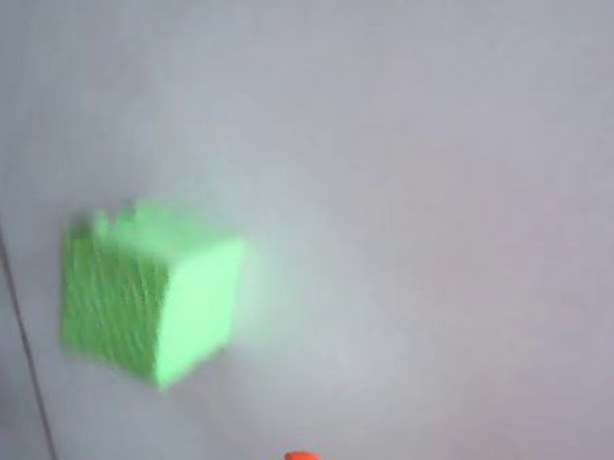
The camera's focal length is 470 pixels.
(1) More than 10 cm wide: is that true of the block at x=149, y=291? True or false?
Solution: False.
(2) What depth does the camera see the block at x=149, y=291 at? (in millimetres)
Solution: 95 mm.
